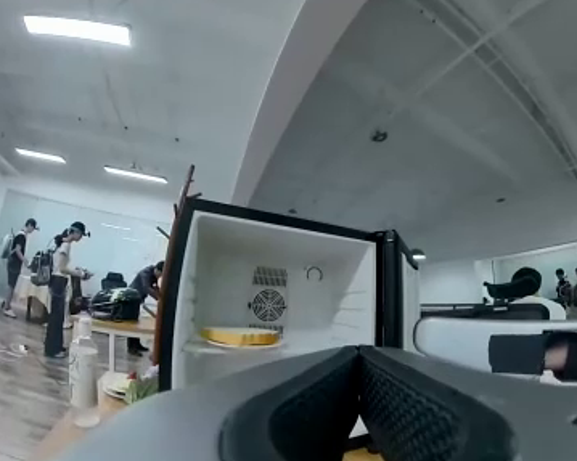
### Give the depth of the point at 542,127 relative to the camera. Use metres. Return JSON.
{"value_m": 2.03}

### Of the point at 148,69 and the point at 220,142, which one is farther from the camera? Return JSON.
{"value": "point at 220,142"}

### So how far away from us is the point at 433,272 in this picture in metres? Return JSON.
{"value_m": 5.16}

